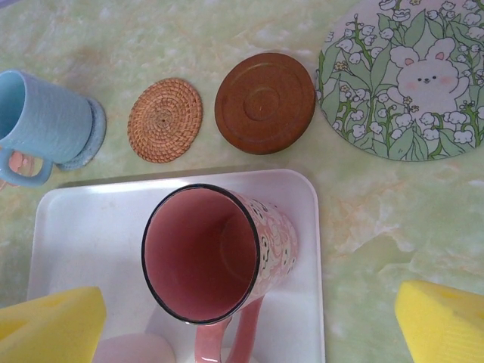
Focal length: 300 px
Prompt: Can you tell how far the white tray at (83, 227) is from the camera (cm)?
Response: Roughly 38.3 cm.

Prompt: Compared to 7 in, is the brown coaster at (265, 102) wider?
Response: No

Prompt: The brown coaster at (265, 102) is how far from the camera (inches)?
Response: 12.3 in from the camera.

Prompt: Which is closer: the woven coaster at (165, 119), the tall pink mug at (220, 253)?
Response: The nearer one is the tall pink mug.

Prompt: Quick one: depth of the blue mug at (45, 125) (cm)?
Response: Roughly 34.2 cm.

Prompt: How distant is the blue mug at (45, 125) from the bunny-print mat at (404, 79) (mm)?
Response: The distance is about 389 mm.

